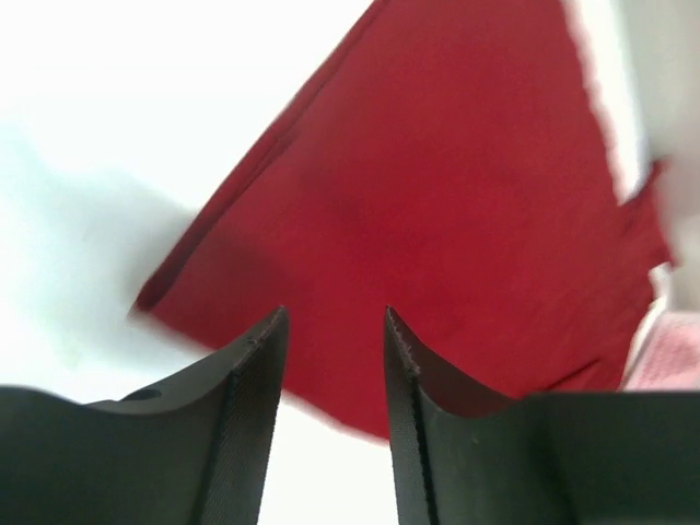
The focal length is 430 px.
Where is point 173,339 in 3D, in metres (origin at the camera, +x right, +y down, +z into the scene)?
(-0.089, 0.037, 0.216)

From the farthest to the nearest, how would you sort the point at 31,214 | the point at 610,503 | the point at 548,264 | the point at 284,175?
the point at 548,264, the point at 284,175, the point at 31,214, the point at 610,503

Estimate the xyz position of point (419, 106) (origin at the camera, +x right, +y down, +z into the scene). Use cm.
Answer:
(4.4, -10.2, 27.3)

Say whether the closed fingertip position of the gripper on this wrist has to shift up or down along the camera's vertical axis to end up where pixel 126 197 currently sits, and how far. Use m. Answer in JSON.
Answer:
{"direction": "up", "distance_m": 0.047}

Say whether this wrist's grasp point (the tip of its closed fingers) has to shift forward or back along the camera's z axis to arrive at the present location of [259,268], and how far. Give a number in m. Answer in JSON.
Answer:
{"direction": "forward", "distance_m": 0.083}

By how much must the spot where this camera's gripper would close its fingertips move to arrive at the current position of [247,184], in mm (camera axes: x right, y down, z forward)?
(-46, -59, 70)

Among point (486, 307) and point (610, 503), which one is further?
point (486, 307)

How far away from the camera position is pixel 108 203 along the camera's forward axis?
0.604 feet

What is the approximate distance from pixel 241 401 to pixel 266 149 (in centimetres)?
16.3

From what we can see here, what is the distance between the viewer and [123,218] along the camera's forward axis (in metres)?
0.189

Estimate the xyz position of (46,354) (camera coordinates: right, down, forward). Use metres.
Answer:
(-0.131, 0.038, 0.184)

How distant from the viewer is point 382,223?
0.279 metres

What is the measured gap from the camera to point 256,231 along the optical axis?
0.226 m

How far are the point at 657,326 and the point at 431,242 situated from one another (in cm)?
61.2

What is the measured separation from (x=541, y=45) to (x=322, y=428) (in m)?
0.332

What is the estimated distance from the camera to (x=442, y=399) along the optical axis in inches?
2.90

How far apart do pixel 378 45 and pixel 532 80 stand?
157 millimetres

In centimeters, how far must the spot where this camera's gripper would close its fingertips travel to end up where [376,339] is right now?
16.0

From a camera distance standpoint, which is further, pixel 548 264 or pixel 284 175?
pixel 548 264

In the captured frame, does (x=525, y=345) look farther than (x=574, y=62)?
Yes

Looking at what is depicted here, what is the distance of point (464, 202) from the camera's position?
12.75 inches

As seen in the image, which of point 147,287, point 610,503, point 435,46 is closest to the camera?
point 610,503

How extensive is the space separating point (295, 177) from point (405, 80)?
0.312 ft

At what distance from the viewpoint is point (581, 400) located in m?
0.034

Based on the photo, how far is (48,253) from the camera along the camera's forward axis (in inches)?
6.90

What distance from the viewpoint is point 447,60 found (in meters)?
0.278

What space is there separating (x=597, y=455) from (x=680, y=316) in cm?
84.9
